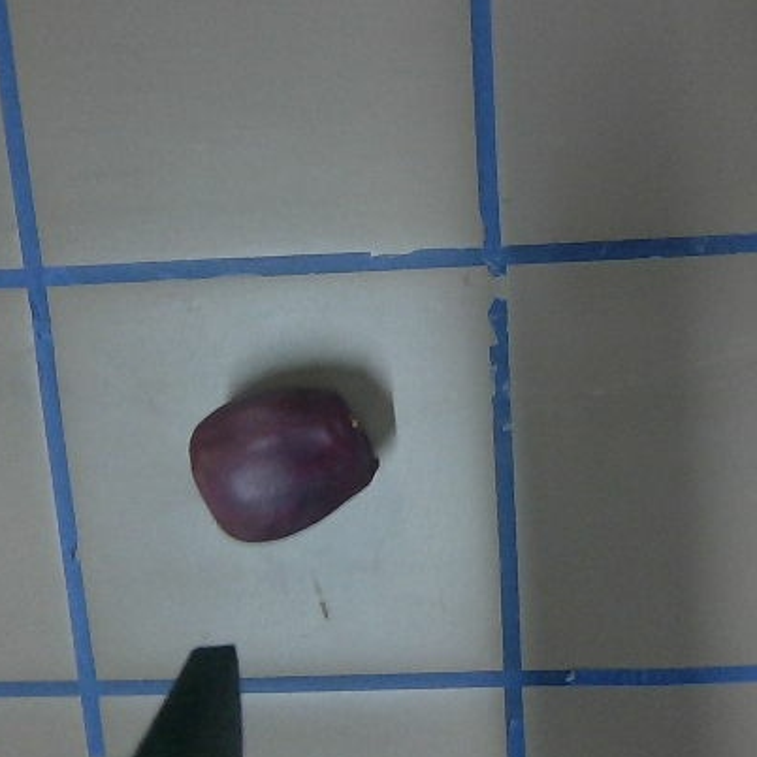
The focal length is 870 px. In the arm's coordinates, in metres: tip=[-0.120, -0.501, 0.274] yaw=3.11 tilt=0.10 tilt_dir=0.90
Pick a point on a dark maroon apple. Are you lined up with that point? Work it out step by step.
Dark maroon apple: at (279, 458)
Where the gripper would land: (491, 358)
Gap right in the picture ≈ -0.097 m
Gap up in the picture ≈ -0.036 m
Picture right, in the arm's axes = (cos(yaw), sin(yaw)) = (cos(3.11), sin(3.11)) = (-1.000, 0.032)
Picture up, in the arm's axes = (-sin(yaw), cos(yaw)) = (-0.032, -1.000)
Move = gap right * picture right + gap up * picture up = -0.097 * (-1.000, 0.032) + (-0.036) * (-0.032, -1.000) = (0.098, 0.033) m
Goal = tip + move = (-0.120, -0.501) + (0.098, 0.033) = (-0.022, -0.468) m
Length of the move = sqrt(0.098^2 + 0.033^2) = 0.103 m
Lined up (within 0.02 m)? 0.103 >= 0.02, so no
